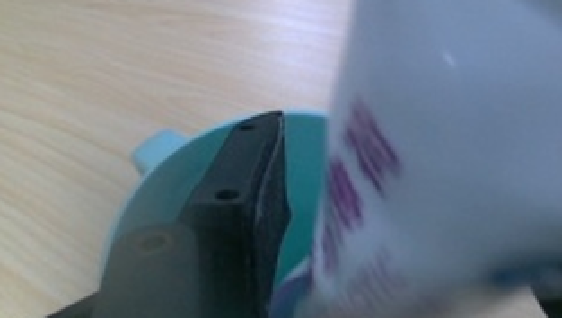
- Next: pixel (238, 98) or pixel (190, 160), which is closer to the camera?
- Pixel (190, 160).
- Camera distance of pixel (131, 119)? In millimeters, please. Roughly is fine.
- ~341 millimetres.
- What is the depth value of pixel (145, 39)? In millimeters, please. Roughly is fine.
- ~403 millimetres.
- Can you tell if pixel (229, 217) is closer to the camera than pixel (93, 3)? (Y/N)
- Y.
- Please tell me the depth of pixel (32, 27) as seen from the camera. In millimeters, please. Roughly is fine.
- ~449 millimetres.
